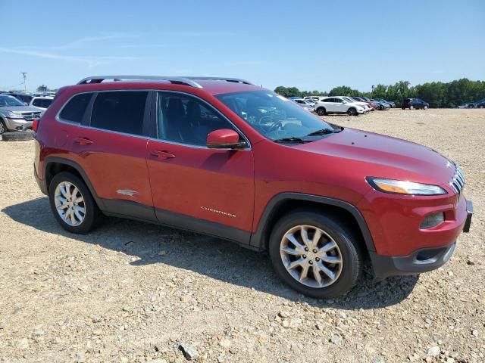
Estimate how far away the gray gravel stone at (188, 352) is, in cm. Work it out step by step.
Edges: (180, 343), (194, 359)
True span ≈ 14.4 cm
Apparent span = √((194 - 180)² + (359 - 343)²) = 21 px
Focal length ≈ 400 px
Distance = focal length · true span / apparent span = 400 · 14.4 / 21 = 274.3 cm
